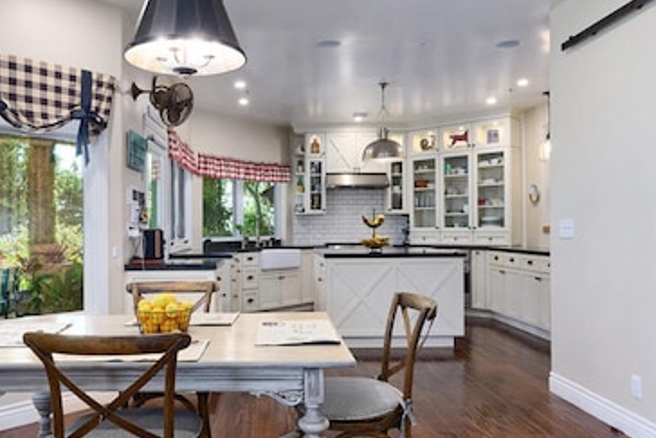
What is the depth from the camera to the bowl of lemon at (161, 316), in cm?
210.0
